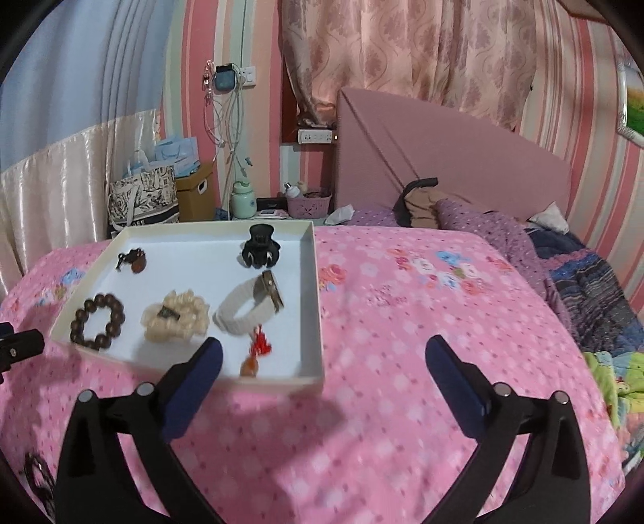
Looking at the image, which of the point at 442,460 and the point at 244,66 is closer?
the point at 442,460

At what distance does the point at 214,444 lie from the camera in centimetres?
14.7

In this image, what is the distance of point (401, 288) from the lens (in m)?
0.292

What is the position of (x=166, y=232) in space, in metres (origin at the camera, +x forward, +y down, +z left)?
(0.344, -0.053, 0.255)

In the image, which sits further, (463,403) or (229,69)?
(229,69)

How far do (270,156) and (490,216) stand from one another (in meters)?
0.977

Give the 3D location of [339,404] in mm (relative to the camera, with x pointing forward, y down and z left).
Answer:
(188, 119, -14)

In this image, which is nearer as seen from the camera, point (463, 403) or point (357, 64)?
point (463, 403)

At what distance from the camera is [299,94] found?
0.838 m

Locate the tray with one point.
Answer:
[312, 282]

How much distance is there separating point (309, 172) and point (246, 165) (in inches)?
11.42

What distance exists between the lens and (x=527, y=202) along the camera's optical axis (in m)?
1.194

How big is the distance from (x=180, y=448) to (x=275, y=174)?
109.7cm

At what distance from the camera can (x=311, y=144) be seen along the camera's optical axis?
101.6 cm

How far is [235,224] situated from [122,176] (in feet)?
2.354

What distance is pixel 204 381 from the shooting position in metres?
0.083

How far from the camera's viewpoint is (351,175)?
976mm

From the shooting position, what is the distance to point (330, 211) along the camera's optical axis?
1093mm
